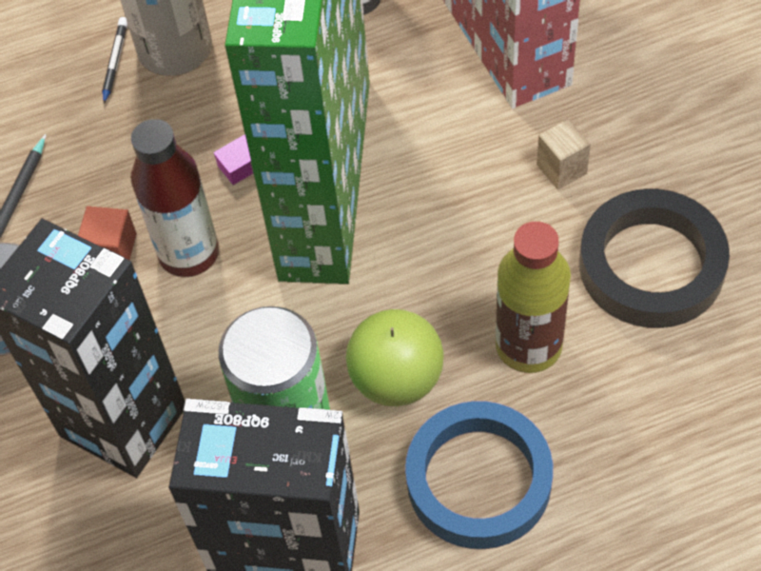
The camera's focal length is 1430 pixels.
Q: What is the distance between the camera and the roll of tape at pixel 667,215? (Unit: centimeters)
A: ~110.5 centimeters.
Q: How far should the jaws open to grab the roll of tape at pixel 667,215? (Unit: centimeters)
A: ~11.1 centimeters.
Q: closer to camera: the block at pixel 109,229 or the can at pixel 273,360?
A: The can.
